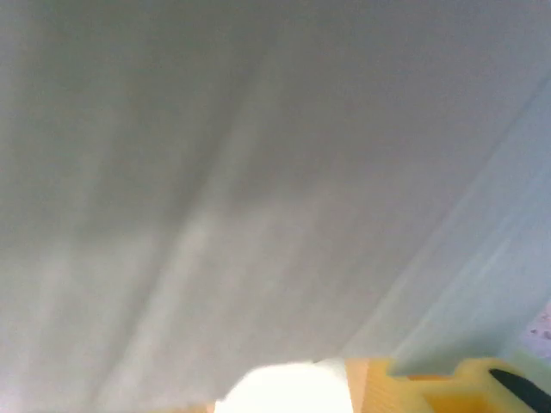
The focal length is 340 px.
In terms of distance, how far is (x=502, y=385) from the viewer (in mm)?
57

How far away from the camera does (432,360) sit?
71mm

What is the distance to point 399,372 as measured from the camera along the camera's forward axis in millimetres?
66
